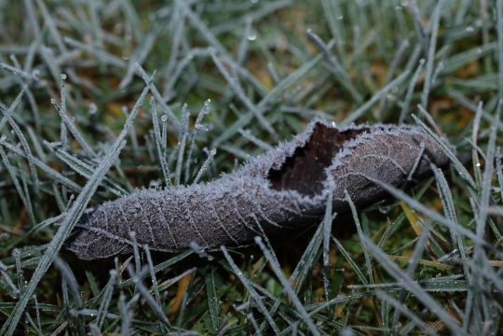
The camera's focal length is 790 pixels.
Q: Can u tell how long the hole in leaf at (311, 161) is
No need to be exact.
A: Around 20 mm long.
